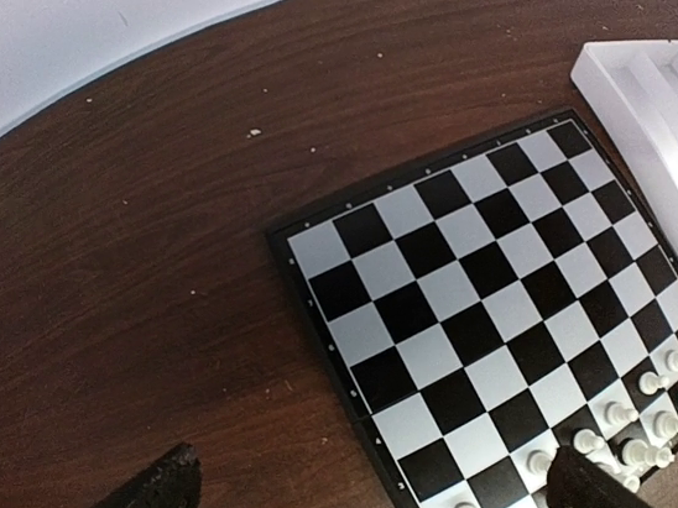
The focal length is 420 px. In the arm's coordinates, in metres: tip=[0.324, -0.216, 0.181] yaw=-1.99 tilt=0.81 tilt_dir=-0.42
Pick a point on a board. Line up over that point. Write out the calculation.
Board: pixel (490, 291)
Spot straight below the gripper: (375, 441)
Offset right in the image ≈ 0.076 m
Offset up in the image ≈ 0.095 m
Image right, in the arm's axes = (cos(yaw), sin(yaw)) = (cos(-1.99), sin(-1.99)) = (-0.407, -0.913)
Image up, in the arm's axes = (-sin(yaw), cos(yaw)) = (0.913, -0.407)
Move = offset right × image right + offset up × image up = 0.076 × (-0.407, -0.913) + 0.095 × (0.913, -0.407) = (0.056, -0.108) m
Goal = tip + move = (0.324, -0.216) + (0.056, -0.108) = (0.380, -0.324) m
Distance to move = √(0.056² + (-0.108)²) = 0.122 m
Lined up already (within 0.02 m)? 0.122 ≥ 0.02, so no
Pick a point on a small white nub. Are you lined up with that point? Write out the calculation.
Small white nub: pixel (677, 361)
Spot straight below the gripper: (375, 441)
Offset right in the image ≈ 0.215 m
Offset up in the image ≈ 0.036 m
Image right, in the arm's axes = (cos(yaw), sin(yaw)) = (cos(-1.99), sin(-1.99)) = (-0.407, -0.913)
Image up, in the arm's axes = (-sin(yaw), cos(yaw)) = (0.913, -0.407)
Move = offset right × image right + offset up × image up = 0.215 × (-0.407, -0.913) + 0.036 × (0.913, -0.407) = (-0.055, -0.211) m
Goal = tip + move = (0.324, -0.216) + (-0.055, -0.211) = (0.269, -0.427) m
Distance to move = √((-0.055)² + (-0.211)²) = 0.218 m
Lined up (within 0.02 m)? 0.218 ≥ 0.02, so no
